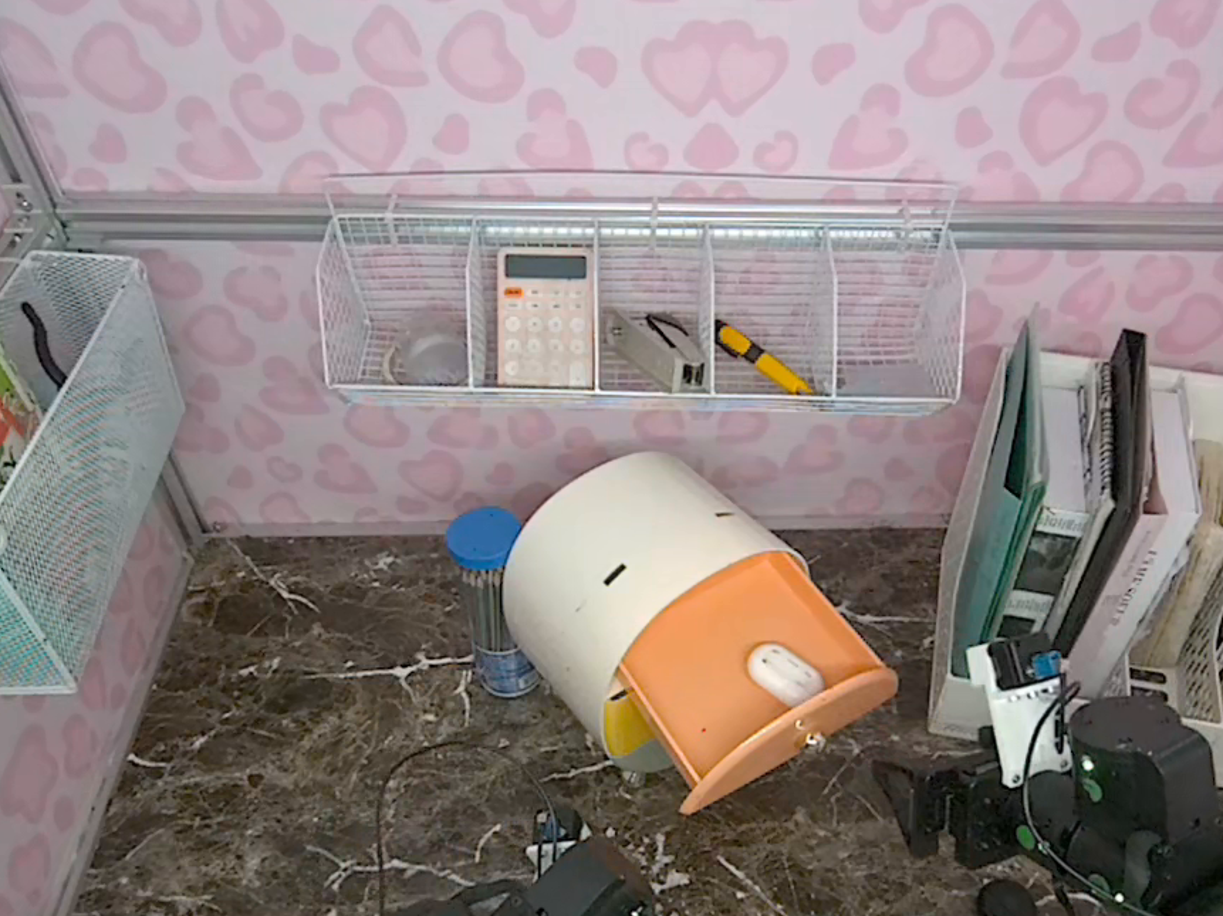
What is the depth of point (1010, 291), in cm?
105.3
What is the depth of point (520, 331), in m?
0.97
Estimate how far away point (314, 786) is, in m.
1.02
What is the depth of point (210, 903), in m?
0.94
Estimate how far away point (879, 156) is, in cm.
94.8
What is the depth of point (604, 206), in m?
0.97
